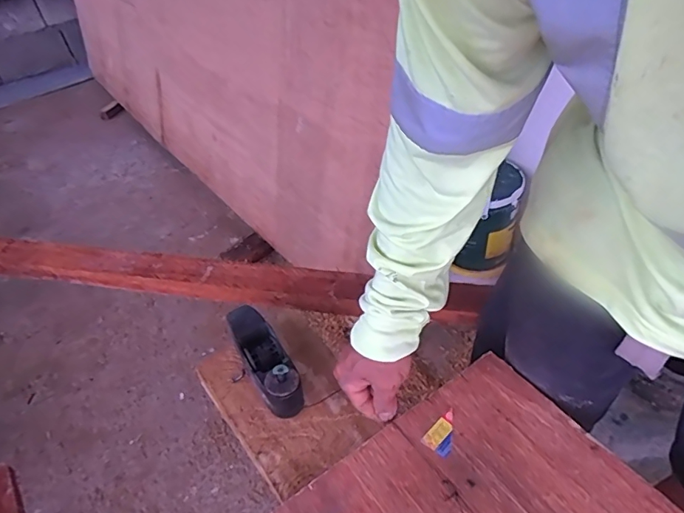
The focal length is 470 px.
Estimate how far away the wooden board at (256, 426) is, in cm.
54.7
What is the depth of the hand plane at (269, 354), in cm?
54.0
